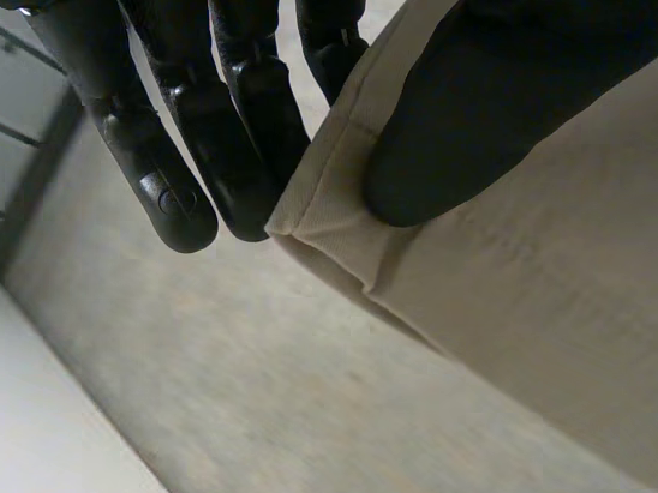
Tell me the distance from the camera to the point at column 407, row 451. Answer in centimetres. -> About 54.9cm
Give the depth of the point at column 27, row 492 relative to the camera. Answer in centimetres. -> About 56.1cm
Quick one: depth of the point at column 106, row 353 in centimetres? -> About 90.4cm
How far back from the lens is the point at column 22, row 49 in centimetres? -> About 110.0cm
